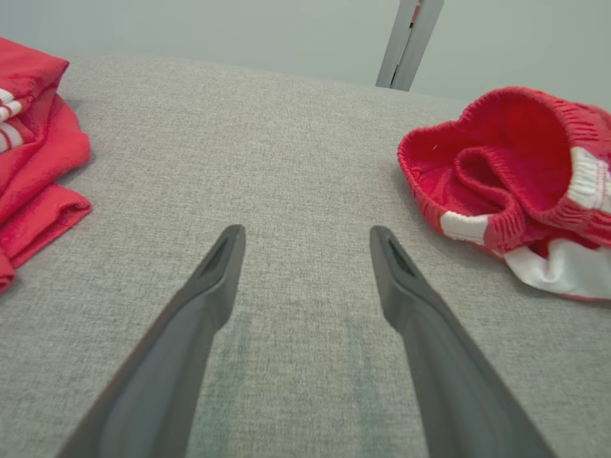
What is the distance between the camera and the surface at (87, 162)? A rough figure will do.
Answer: 0.18 m
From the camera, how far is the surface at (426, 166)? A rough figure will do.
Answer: 0.20 m
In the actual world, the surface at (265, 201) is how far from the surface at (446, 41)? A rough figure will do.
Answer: 0.60 m
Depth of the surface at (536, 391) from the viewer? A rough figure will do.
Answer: 0.13 m
